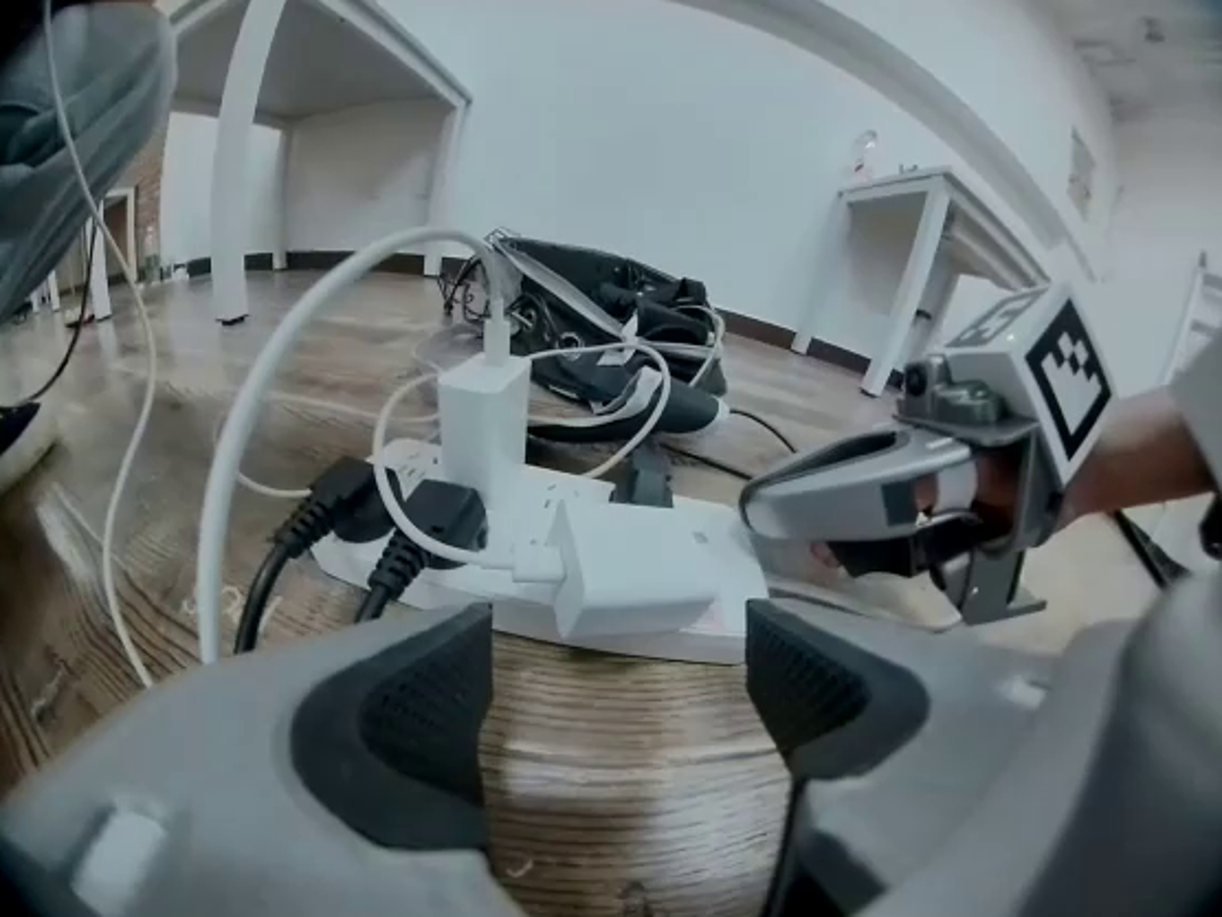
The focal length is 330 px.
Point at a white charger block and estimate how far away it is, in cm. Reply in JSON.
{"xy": [638, 575], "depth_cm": 10.6}
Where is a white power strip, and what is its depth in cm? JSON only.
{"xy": [521, 605], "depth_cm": 12.0}
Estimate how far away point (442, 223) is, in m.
1.103
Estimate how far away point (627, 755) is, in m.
0.098
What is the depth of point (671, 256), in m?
1.244
